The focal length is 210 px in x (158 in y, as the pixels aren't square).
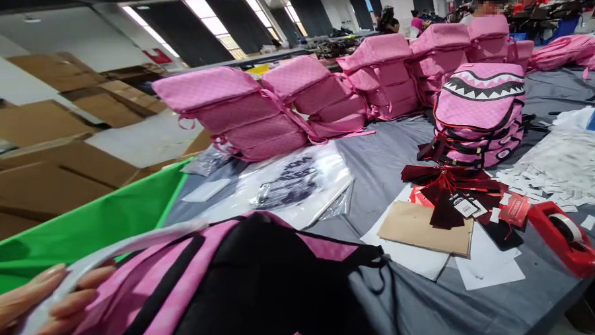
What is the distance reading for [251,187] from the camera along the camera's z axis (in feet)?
4.19

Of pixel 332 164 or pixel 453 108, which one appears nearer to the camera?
pixel 453 108

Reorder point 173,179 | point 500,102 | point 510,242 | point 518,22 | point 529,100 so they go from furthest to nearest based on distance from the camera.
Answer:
point 518,22 → point 173,179 → point 529,100 → point 500,102 → point 510,242

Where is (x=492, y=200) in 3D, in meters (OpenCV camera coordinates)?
(0.566, 0.167, 0.499)

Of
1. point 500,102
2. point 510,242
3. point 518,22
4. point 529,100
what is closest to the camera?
point 510,242

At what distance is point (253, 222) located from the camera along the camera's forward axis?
408mm

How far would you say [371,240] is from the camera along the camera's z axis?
0.66 metres

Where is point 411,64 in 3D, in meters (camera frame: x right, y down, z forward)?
(0.582, -0.812, 1.031)

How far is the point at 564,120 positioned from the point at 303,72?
4.334 feet

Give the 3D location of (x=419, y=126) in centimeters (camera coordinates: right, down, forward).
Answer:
(62.0, -29.6, 103.8)

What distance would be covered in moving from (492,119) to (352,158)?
27.35 inches

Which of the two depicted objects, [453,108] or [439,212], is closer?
[439,212]

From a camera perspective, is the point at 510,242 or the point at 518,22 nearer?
the point at 510,242

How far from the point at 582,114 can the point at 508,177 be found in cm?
67.1

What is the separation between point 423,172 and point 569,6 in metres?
6.96

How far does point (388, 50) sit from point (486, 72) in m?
0.53

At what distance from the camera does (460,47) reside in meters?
0.83

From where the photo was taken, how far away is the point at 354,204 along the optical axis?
0.82 m

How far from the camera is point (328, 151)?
47.67 inches

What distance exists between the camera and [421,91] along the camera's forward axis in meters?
1.10

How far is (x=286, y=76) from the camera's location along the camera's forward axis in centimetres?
108.4

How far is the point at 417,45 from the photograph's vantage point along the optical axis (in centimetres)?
89.1

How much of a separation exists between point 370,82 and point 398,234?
0.99 m
